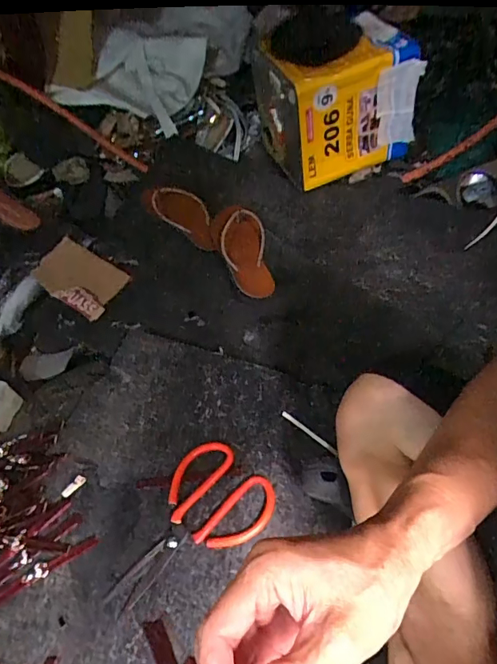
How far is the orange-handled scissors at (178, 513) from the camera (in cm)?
55.8
